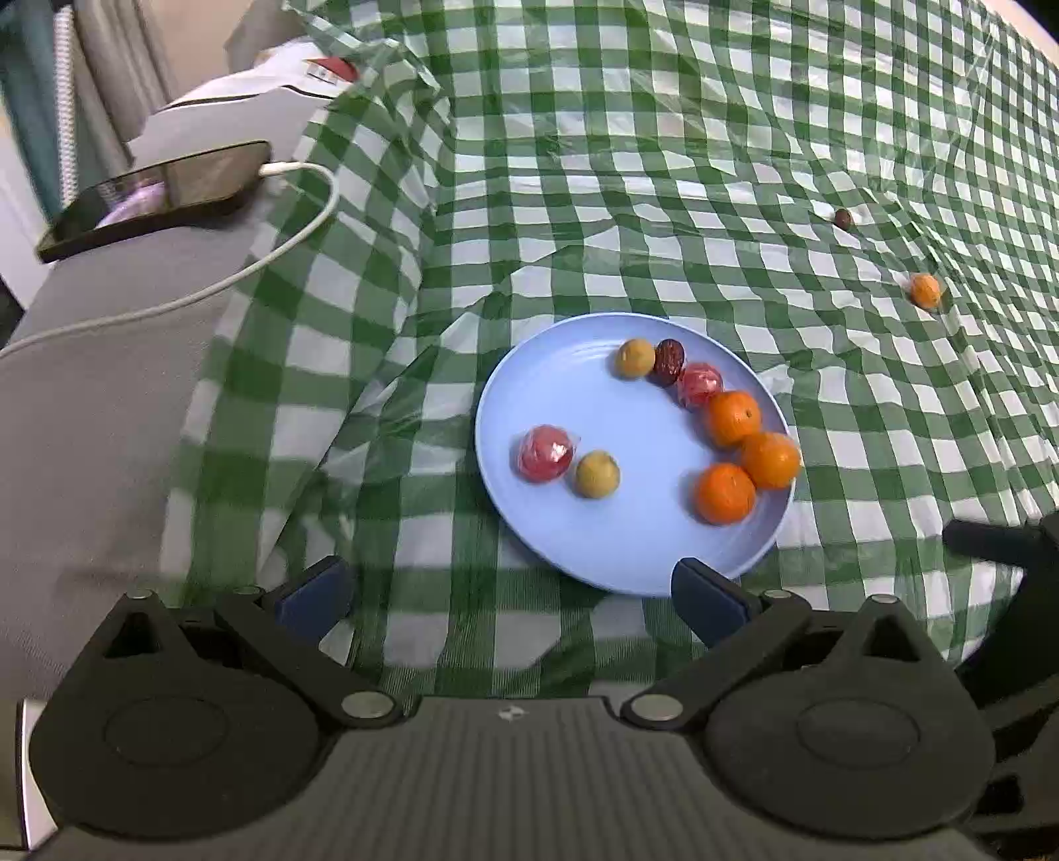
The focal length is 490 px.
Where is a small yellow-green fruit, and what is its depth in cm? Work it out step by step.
Pixel: (634, 358)
Opposite edges: (613, 359), (655, 359)
Size in the image = 655 - 613 = 42 px
Real size ~ 2.9 cm
Depth = focal length * real size / size in the image = 490 * 2.9 / 42 = 33.8 cm
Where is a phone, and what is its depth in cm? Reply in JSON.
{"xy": [156, 196], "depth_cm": 19.9}
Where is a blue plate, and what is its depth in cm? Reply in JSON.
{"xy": [636, 557], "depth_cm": 26.3}
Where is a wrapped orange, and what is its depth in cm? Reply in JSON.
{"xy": [770, 459], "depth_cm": 25.6}
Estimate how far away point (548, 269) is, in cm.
39.3
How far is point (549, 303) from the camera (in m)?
0.37
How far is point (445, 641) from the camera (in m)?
0.23
